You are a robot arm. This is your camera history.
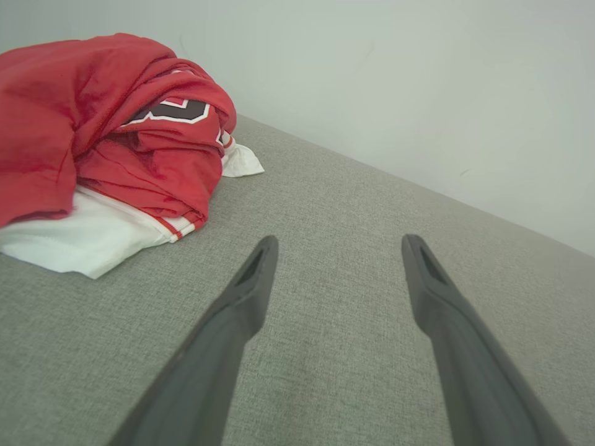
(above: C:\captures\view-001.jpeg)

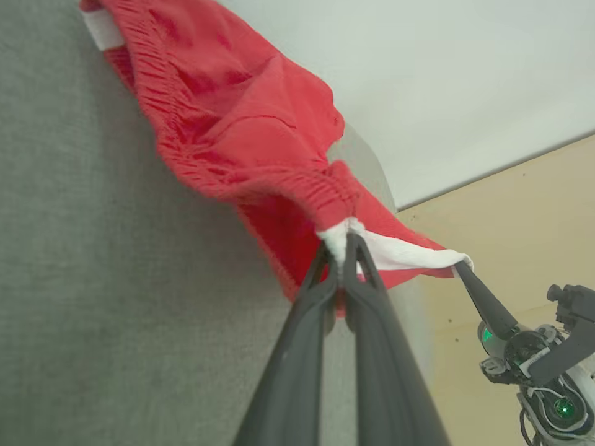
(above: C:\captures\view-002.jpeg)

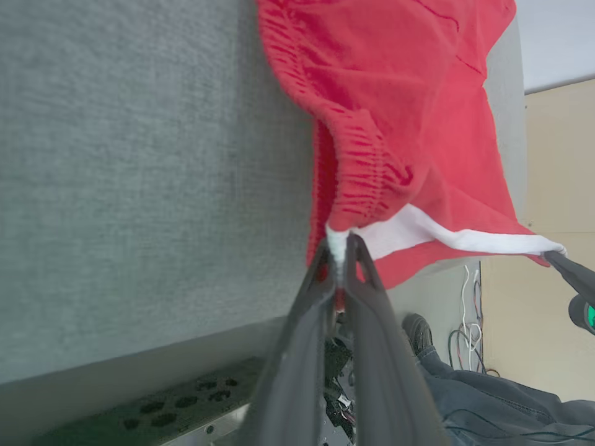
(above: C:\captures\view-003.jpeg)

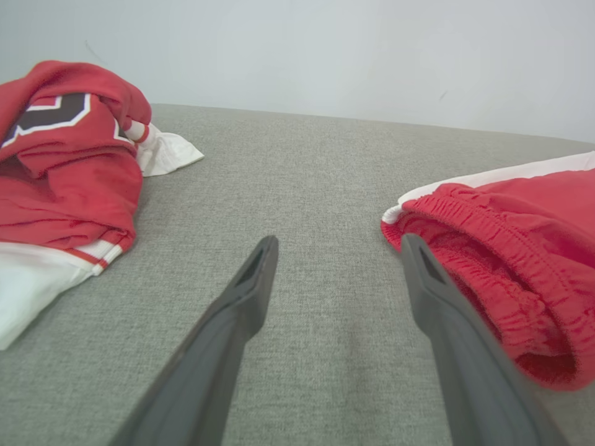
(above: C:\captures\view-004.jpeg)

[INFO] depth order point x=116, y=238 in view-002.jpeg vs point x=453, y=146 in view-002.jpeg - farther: Point x=453, y=146 in view-002.jpeg
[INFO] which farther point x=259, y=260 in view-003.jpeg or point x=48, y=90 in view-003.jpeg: Point x=259, y=260 in view-003.jpeg
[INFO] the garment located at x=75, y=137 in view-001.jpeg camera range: 9.1 in
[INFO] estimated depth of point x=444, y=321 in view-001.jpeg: 2.8 in
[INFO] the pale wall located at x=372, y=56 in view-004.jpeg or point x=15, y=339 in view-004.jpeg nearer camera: Point x=15, y=339 in view-004.jpeg
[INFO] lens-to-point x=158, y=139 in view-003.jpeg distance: 4.2 in
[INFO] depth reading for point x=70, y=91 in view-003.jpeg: 3.6 in
